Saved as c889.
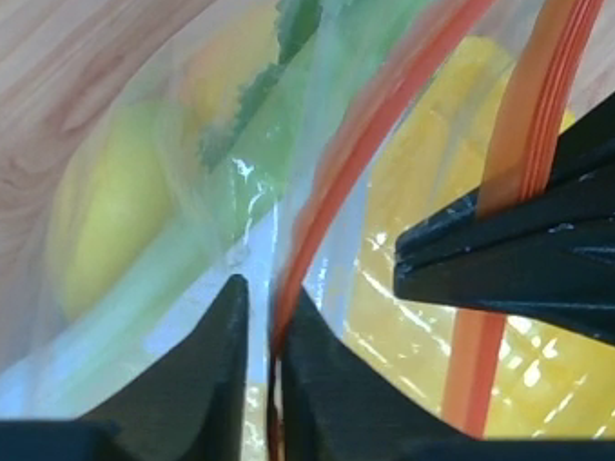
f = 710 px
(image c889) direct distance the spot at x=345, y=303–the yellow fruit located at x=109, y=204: 12 cm
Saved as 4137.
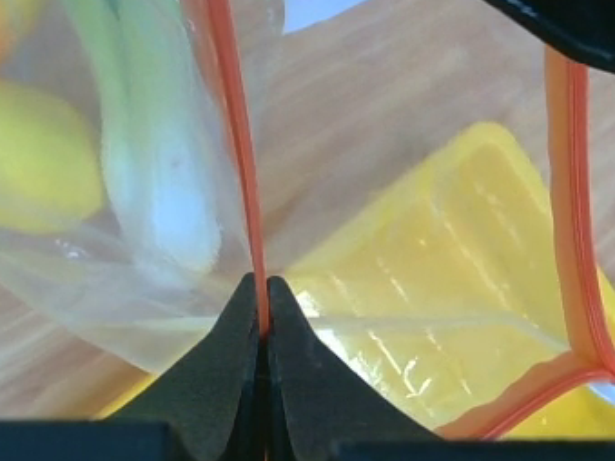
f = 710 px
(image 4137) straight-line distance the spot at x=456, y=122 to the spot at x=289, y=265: 13 cm
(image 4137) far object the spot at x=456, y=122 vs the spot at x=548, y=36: The spot at x=456, y=122
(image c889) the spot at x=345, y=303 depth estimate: 35 cm
